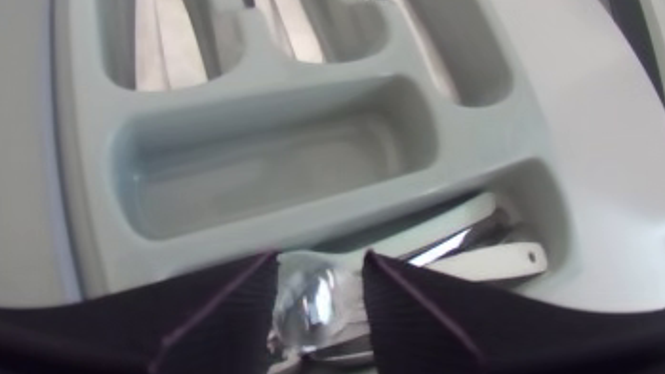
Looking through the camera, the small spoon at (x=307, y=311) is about 5.6 inches away.
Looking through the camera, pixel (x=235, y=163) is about 6.9 inches away.
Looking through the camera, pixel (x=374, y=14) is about 7.3 inches away.
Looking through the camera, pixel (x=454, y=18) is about 8.8 inches away.
